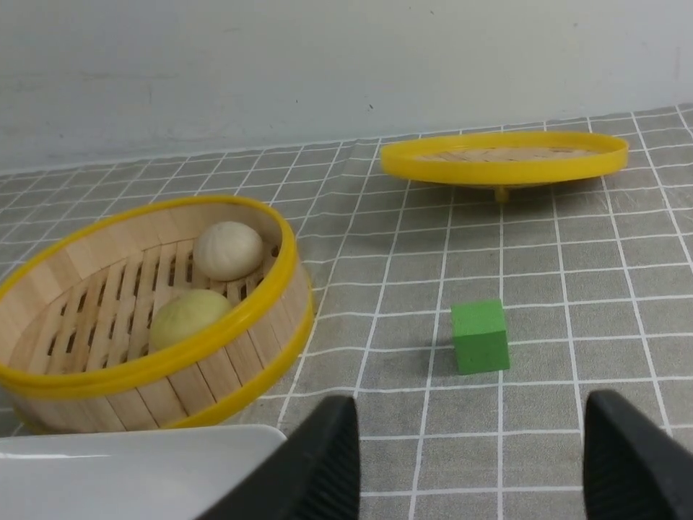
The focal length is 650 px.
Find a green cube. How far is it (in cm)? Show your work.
Location: (478, 316)
Opposite edges: (475, 302), (484, 371)
Span in pixels = √((484 - 475)² + (371 - 302)²) = 70 px
Real span ≈ 4.6 cm
Depth = focal length · real span / span in pixels = 650 · 4.6 / 70 = 42.7 cm
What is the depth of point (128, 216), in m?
0.558
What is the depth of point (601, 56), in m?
0.695
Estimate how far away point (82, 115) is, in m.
0.805
